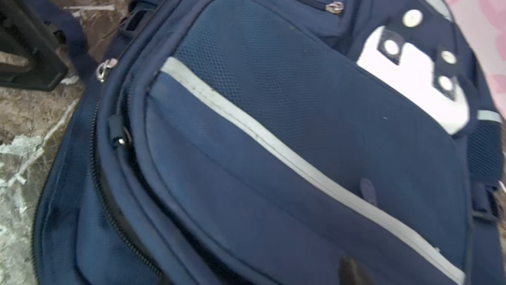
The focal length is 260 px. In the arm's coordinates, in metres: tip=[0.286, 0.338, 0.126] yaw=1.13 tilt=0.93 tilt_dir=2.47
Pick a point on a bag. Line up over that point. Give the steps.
Bag: at (281, 139)
Where the gripper would land: (249, 251)
Gap right in the picture ≈ 0.021 m
Gap up in the picture ≈ 0.052 m
Picture right, in the arm's axes = (cos(yaw), sin(yaw)) = (cos(1.13), sin(1.13)) = (0.427, 0.904)
Picture up, in the arm's axes = (-sin(yaw), cos(yaw)) = (-0.904, 0.427)
Move = gap right × picture right + gap up × picture up = 0.021 × (0.427, 0.904) + 0.052 × (-0.904, 0.427) = (-0.038, 0.041) m
Goal = tip + move = (0.286, 0.338) + (-0.038, 0.041) = (0.248, 0.379) m
Distance to move = √((-0.038)² + 0.041²) = 0.056 m
Lined up before the move (within 0.02 m)? 0.056 ≥ 0.02, so no
